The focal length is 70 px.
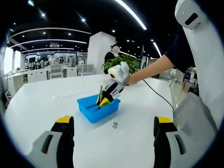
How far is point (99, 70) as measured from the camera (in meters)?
3.405

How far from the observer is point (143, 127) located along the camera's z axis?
235mm

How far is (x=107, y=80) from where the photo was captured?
0.944 m

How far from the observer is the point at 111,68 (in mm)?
288

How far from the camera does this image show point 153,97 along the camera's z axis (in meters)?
0.539

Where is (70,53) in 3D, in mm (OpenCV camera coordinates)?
(-3621, -2632, 5078)

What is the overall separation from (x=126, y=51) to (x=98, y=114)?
18.876 feet

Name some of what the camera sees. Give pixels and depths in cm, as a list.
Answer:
- container (91, 112): 22.9 cm

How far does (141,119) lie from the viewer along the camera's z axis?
0.280 m

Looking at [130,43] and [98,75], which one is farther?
[130,43]

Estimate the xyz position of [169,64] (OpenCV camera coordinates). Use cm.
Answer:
(24.5, -8.8, 24.2)

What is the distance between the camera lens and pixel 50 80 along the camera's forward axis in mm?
674

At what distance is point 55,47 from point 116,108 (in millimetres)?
6553

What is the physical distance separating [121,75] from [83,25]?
3.784 m

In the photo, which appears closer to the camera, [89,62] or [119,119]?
[119,119]

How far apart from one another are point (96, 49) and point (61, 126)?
364.4 centimetres

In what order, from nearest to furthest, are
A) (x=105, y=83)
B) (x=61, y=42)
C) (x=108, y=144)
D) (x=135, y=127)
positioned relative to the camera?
(x=108, y=144), (x=135, y=127), (x=105, y=83), (x=61, y=42)

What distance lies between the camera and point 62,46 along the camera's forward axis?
4316 millimetres
